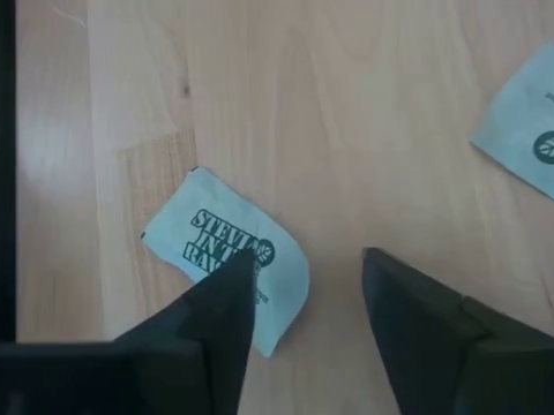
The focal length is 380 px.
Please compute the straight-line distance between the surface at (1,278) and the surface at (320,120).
0.140 m

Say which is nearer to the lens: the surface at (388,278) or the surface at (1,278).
the surface at (388,278)

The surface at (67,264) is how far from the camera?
0.145 m

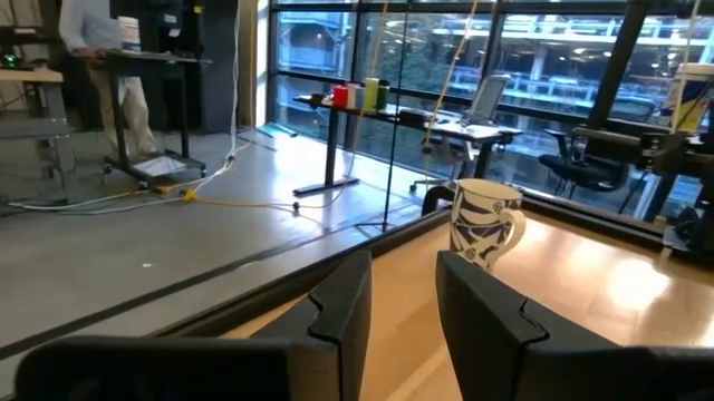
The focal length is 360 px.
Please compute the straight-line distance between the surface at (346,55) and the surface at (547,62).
2.060 m

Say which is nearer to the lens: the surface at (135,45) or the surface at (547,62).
the surface at (135,45)

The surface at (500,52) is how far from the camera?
3.208 m

